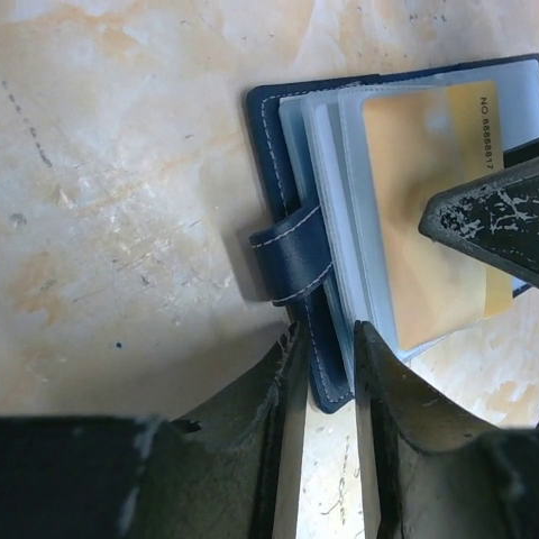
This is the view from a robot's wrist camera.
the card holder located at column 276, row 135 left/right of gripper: Left
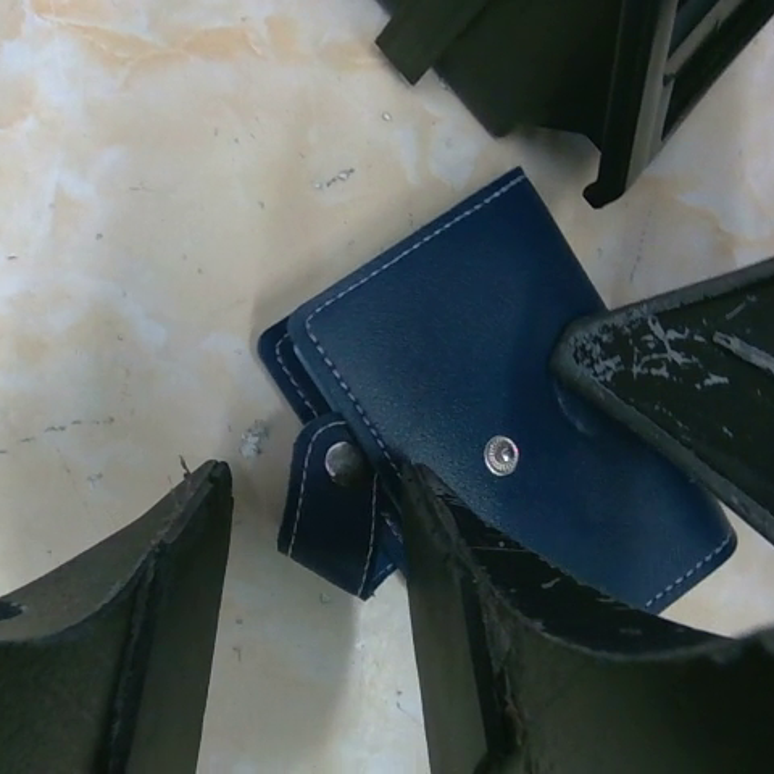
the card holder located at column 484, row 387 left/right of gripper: Right
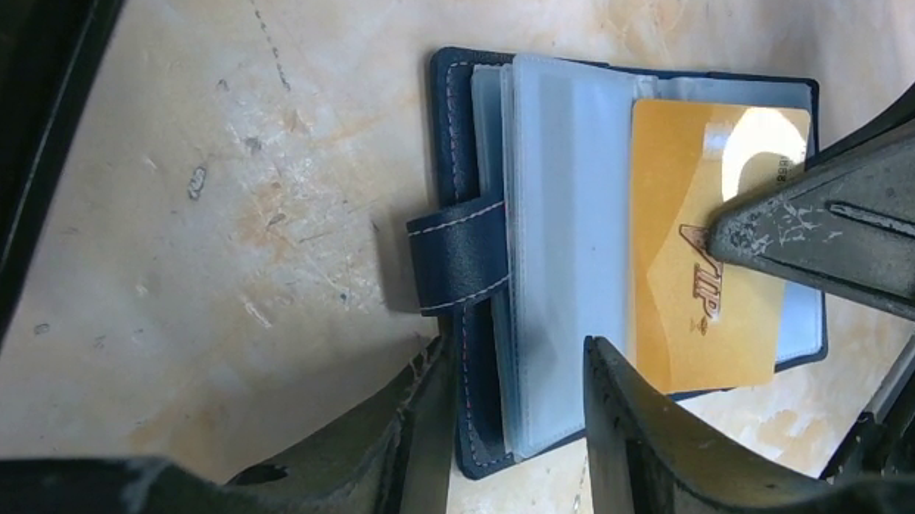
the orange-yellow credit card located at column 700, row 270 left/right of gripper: Right
